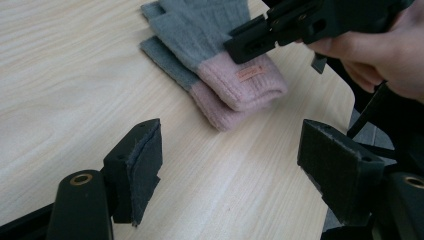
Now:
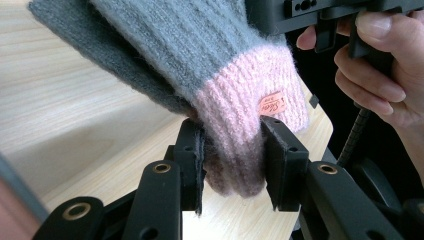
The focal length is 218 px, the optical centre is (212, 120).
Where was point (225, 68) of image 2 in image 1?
moved
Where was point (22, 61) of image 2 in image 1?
out of view
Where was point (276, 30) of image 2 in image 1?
moved
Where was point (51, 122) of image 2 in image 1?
out of view
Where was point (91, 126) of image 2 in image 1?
out of view
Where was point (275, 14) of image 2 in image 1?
moved
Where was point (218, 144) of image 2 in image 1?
moved
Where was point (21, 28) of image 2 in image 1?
out of view
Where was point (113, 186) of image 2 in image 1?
out of view
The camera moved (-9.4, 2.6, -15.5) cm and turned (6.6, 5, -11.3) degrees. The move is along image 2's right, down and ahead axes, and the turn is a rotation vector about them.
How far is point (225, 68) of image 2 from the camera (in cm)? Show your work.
In image 1: it moved, so can't triangulate
Depth by eye ≈ 8.3 cm
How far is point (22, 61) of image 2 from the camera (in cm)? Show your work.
In image 1: out of view, so can't triangulate
Depth by eye ≈ 19.5 cm
